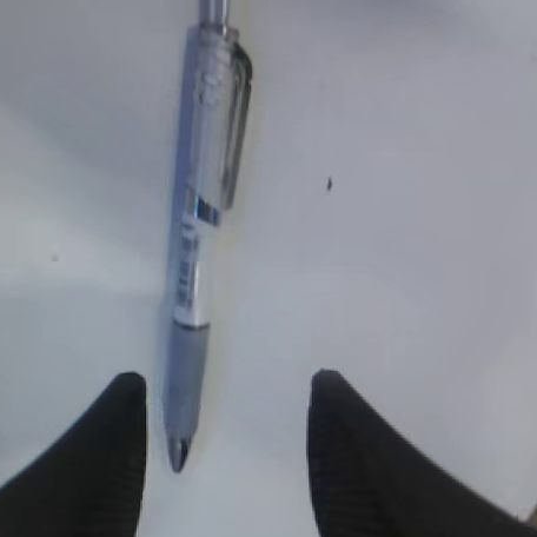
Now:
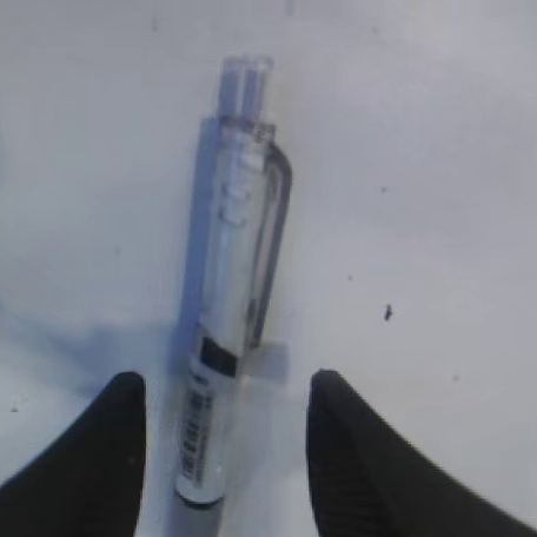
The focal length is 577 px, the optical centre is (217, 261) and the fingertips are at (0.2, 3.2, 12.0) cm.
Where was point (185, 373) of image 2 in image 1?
[178, 224]
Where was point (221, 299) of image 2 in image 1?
[203, 163]
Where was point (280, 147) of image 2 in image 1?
[243, 47]
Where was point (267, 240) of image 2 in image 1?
[236, 122]
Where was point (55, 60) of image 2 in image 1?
out of view
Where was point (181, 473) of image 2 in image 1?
[177, 303]
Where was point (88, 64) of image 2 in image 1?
out of view
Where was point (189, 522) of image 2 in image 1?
[185, 342]
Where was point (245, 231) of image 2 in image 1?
[219, 110]
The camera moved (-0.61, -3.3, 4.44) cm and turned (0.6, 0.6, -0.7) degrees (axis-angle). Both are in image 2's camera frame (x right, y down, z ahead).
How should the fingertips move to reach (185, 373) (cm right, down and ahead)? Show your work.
Same point in image 1: (178, 224)
Lens distortion: small
With the camera's turn undone = (178, 224) rotated by (-0.6, -0.6, 0.7) degrees = (172, 230)
Shift in y = 230 - 373 = -143 px
Pixels from centre = 230 - 261 = -31 px
Depth = (focal length * move down - pixels from centre * move ahead) / shift = (577 * (-3.3) - (-31) * 4.44) / (-143) = (-1904.1 - (-137.64)) / (-143) = -1766.46 / (-143) = 12.4 cm
Right of the camera = (x - centre x) * depth / focal length = (185 - 217) * 12.4 / 577 = -0.7 cm
Down from the camera = (y - centre y) * depth / focal length = (373 - 261) * 12.4 / 577 = 2.4 cm
From the fingertips = (right, down, depth) - fingertips = (-0.7, 2.4, 12.4) - (0.2, 3.2, 12.0) = (-0.9, -0.8, 0.4) cm
Between the fingers? maybe
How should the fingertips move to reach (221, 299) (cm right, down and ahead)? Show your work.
Same point in image 1: (203, 163)
Lens distortion: small
With the camera's turn undone = (203, 163) rotated by (-0.6, -0.6, 0.7) degrees = (198, 169)
Shift in y = 169 - 299 = -130 px
Pixels from centre = 169 - 261 = -92 px
Depth = (focal length * move down - pixels from centre * move ahead) / shift = (577 * (-3.3) - (-92) * 4.44) / (-130) = (-1904.1 - (-408.48)) / (-130) = -1495.62 / (-130) = 11.5 cm
Right of the camera = (x - centre x) * depth / focal length = (221 - 217) * 11.5 / 577 = 0.1 cm
Down from the camera = (y - centre y) * depth / focal length = (299 - 261) * 11.5 / 577 = 0.8 cm
From the fingertips = (right, down, depth) - fingertips = (0.1, 0.8, 11.5) - (0.2, 3.2, 12.0) = (-0.1, -2.4, -0.5) cm
Between the fingers? no
